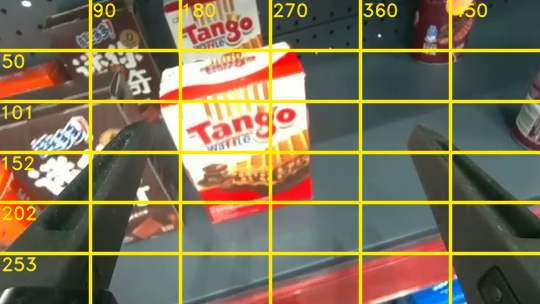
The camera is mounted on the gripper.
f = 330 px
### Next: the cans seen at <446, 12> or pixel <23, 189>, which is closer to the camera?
pixel <23, 189>

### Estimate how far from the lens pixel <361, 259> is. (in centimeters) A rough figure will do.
around 27 centimetres

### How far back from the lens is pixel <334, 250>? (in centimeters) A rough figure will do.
around 27 centimetres

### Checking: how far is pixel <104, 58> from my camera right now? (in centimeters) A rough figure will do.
around 34 centimetres

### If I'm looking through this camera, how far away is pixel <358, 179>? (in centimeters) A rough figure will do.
around 32 centimetres

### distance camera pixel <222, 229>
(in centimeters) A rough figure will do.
around 30 centimetres

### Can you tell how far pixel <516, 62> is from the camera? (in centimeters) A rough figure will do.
around 44 centimetres

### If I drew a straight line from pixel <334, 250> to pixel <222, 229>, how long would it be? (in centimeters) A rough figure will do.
around 10 centimetres

